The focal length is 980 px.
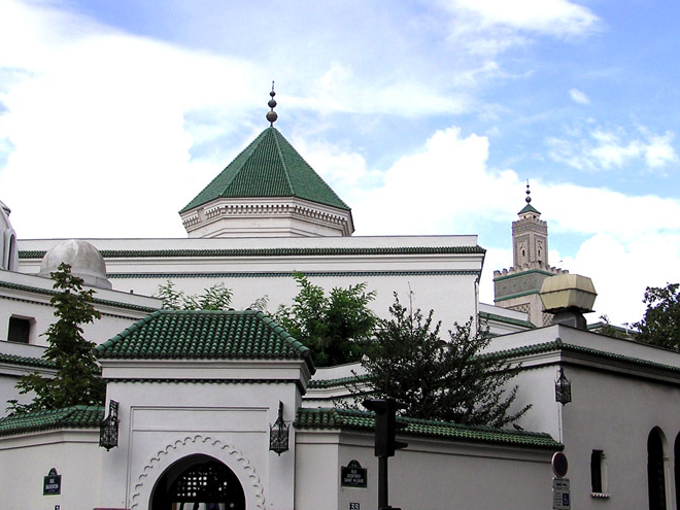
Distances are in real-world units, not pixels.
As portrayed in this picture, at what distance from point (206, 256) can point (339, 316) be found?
7348 mm

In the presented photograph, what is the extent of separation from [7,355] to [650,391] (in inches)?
651

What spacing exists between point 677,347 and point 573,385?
25.3m

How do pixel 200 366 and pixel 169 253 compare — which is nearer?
pixel 200 366

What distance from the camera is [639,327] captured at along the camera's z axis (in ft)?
154

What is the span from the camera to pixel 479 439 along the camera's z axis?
18.7 m

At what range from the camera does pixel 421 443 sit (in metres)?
17.8

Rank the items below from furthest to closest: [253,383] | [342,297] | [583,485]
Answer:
1. [342,297]
2. [583,485]
3. [253,383]

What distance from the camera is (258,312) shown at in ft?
59.2

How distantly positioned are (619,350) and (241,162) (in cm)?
2943

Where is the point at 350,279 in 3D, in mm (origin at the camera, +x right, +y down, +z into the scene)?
(449, 1024, 40300)

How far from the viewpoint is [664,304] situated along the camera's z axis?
48049mm

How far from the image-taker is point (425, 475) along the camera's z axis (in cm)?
1781

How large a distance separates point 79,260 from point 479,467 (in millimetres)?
22999

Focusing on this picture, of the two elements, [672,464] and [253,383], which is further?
[672,464]

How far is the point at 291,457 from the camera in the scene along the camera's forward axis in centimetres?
1627

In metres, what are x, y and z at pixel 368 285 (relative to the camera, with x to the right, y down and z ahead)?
(1.17, 1.27, 40.06)

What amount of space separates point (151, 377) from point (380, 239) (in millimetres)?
24668

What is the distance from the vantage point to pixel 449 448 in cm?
1827

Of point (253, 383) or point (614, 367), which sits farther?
point (614, 367)

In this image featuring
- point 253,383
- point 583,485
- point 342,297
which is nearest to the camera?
point 253,383

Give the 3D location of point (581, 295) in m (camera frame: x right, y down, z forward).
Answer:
(5.93, 0.99, 23.81)

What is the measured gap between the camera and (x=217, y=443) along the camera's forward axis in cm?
1641
